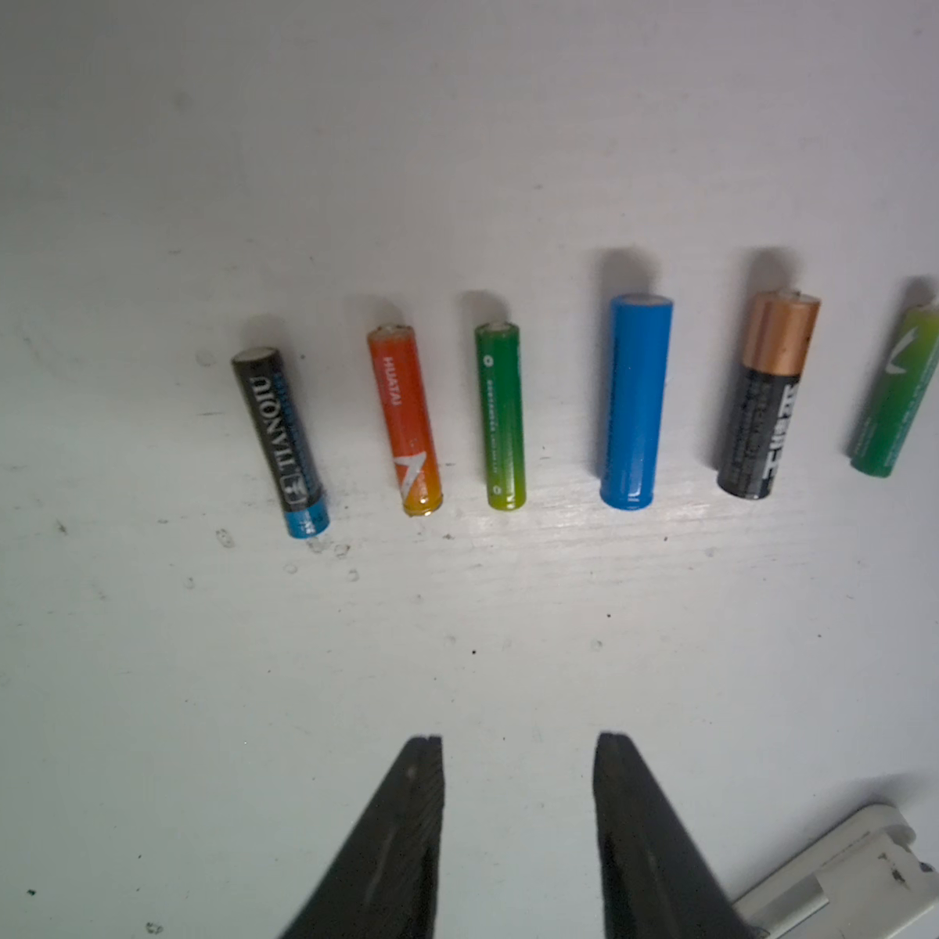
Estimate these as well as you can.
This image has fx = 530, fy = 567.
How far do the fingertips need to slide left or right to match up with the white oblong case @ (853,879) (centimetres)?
14.0 cm right, roughly.
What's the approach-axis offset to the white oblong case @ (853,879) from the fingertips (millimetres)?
Looks like 62 mm.
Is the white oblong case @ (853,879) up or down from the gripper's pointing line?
It's down in the gripper's frame.
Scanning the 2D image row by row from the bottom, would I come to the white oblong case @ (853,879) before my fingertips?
Yes.
